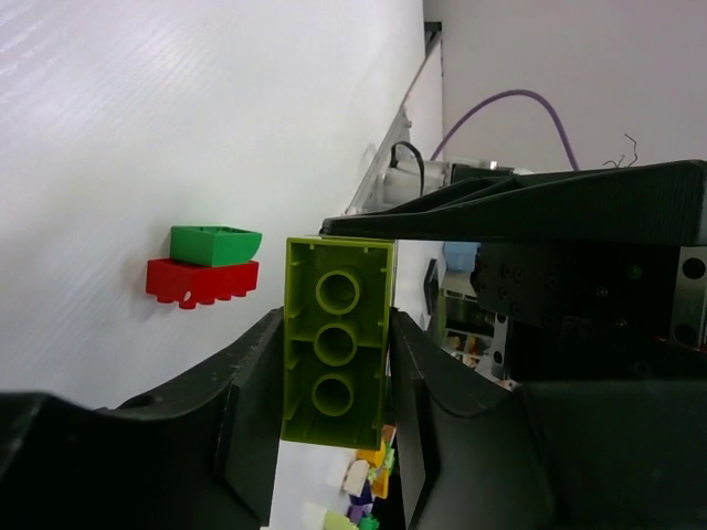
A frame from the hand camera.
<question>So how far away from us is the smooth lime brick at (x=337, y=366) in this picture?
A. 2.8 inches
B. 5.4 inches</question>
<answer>B.</answer>
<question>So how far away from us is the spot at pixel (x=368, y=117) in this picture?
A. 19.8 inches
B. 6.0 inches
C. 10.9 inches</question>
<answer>A.</answer>
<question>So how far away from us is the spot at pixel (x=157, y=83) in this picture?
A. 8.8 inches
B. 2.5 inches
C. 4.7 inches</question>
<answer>A.</answer>
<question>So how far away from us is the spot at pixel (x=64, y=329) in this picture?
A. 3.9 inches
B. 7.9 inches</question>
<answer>B.</answer>
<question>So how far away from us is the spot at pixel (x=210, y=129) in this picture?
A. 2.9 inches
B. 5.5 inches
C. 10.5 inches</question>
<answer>C.</answer>
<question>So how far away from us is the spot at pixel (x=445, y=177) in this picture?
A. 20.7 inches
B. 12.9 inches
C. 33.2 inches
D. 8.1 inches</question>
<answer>A.</answer>
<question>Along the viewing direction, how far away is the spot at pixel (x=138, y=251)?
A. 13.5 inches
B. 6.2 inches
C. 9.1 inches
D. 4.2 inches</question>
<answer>C.</answer>
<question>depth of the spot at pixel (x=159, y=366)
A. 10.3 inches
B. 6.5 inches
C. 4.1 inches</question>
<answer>A.</answer>
